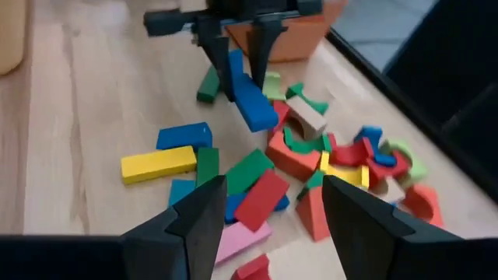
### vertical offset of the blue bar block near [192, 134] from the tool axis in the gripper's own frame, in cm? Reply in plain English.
The TCP, moving up or down in the tool frame to center on the blue bar block near [192, 134], needs to go 4.1 cm down.

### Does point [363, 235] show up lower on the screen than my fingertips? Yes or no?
Yes.

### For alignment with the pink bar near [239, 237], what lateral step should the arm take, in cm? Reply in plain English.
Lining my fingers up with the pink bar near [239, 237] takes a sideways move of 2.1 cm left.

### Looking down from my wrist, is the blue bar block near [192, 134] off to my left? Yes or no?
yes

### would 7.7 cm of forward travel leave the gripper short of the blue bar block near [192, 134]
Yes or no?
yes

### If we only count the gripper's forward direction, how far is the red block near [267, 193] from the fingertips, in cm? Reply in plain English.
The red block near [267, 193] lies ahead of the gripper tips, along the gripper axis, by 12.4 cm.

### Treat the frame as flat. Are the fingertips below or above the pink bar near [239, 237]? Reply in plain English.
The fingertips appear above the pink bar near [239, 237] in the frame.

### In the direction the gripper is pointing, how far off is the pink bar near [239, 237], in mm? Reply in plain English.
Measured along the approach axis, the fingertips are short of the pink bar near [239, 237] by 94 mm.

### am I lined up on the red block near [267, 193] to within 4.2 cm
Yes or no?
no

